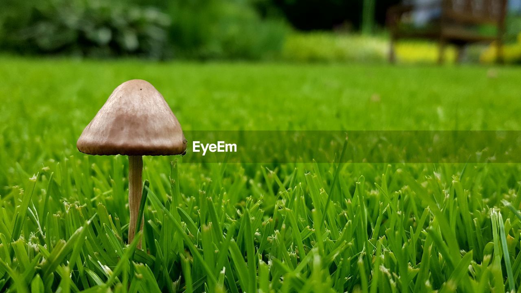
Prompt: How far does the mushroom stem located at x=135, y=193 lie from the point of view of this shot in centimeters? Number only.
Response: 22.1

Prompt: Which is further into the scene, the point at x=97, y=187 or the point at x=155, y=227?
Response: point at x=97, y=187

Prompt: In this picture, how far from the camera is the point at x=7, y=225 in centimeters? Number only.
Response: 23.0

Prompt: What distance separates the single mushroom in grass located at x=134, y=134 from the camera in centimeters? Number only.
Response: 20.3

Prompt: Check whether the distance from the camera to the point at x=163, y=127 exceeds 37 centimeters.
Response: no

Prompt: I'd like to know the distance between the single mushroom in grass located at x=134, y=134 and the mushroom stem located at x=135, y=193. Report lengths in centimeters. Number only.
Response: 2.9

